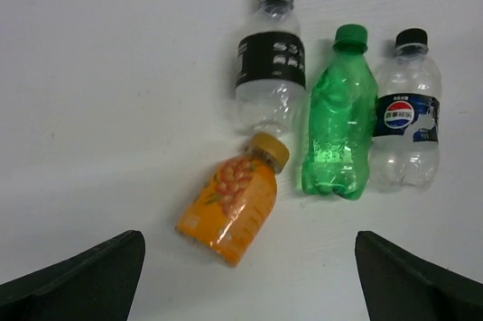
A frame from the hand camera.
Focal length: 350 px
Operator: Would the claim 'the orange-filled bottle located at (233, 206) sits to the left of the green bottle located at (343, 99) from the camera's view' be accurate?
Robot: yes
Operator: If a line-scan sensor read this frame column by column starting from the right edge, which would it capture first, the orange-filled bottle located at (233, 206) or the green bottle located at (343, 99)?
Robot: the green bottle
